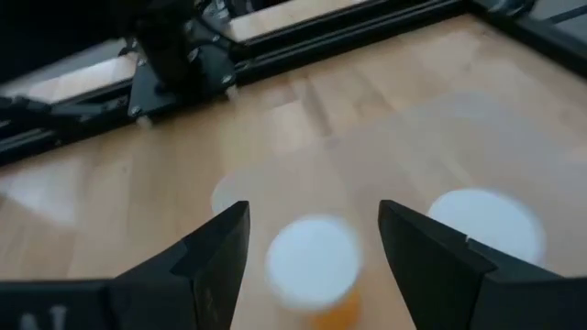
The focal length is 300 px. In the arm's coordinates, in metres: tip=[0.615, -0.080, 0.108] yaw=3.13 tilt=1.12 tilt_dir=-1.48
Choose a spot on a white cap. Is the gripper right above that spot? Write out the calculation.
White cap: at (312, 258)
Where the gripper would land: (329, 251)
Gap right in the picture ≈ -0.008 m
Gap up in the picture ≈ -0.002 m
Picture right, in the arm's axes = (cos(yaw), sin(yaw)) = (cos(3.13), sin(3.13)) = (-1.000, 0.012)
Picture up, in the arm's axes = (-sin(yaw), cos(yaw)) = (-0.012, -1.000)
Move = gap right × picture right + gap up × picture up = -0.008 × (-1.000, 0.012) + (-0.002) × (-0.012, -1.000) = (0.008, 0.002) m
Target = tip + move = (0.615, -0.080) + (0.008, 0.002) = (0.623, -0.078) m
Distance to move = √(0.008² + 0.002²) = 0.008 m
Lined up (within 0.02 m)? 0.008 < 0.02, so yes
